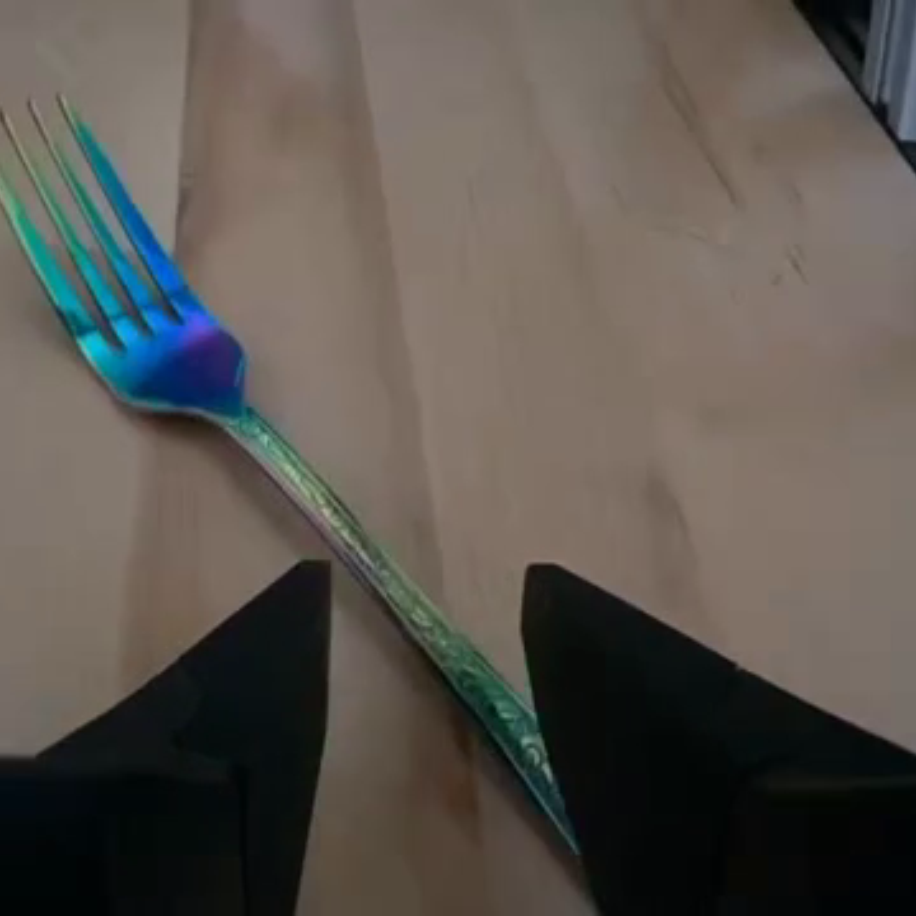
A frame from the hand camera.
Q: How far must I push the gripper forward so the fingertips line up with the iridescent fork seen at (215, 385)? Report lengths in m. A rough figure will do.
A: Approximately 0.04 m.
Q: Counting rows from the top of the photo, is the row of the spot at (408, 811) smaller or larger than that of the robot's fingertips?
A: The row number is larger for the spot at (408, 811).
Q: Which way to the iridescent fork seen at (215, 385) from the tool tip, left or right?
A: Pretty sure it's left.
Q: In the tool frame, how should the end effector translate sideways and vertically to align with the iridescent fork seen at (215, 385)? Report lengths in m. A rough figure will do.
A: You'd move 0.04 m to the left and 0.02 m up.
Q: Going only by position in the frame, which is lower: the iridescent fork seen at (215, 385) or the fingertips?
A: The fingertips are lower in the frame.
